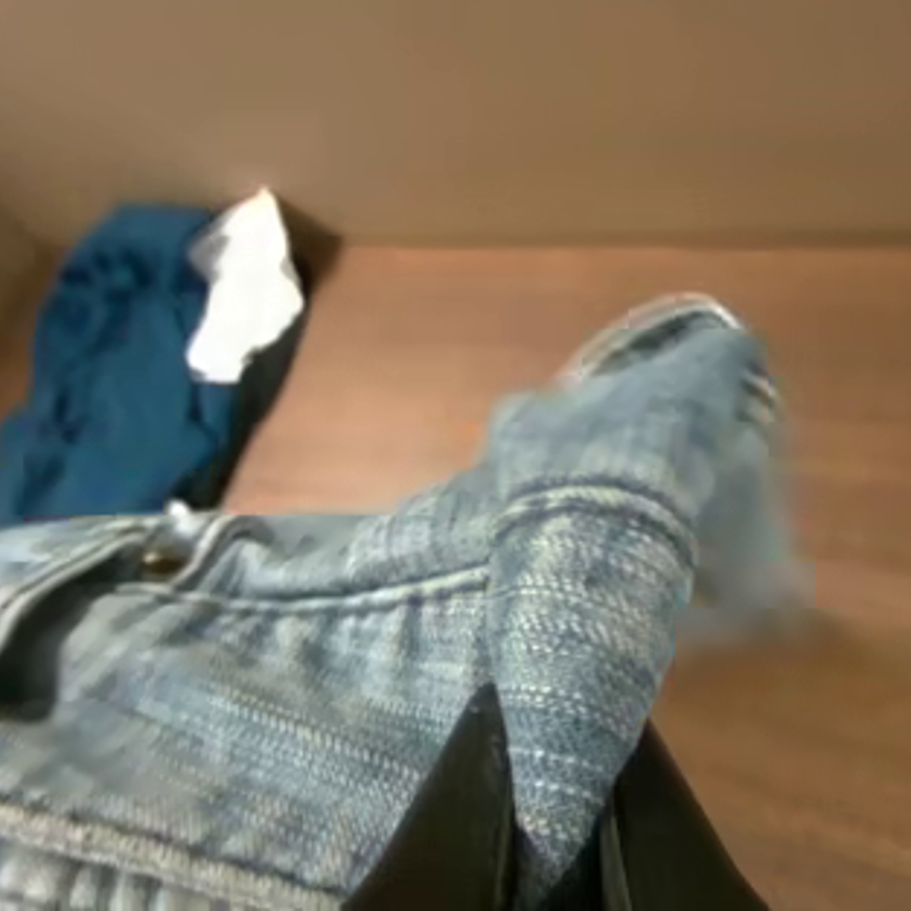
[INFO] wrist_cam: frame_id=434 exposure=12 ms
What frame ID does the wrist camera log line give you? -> Frame ID 434
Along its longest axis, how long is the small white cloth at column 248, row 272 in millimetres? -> 151
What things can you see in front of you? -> I can see a light-blue garment in my gripper, a crumpled dark-blue piece of fabric, a small white piece of cloth and a brown surface.
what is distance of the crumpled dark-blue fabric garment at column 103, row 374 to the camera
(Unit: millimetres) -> 835
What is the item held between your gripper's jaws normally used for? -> It is normally worn as clothing.
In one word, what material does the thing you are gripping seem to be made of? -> Denim
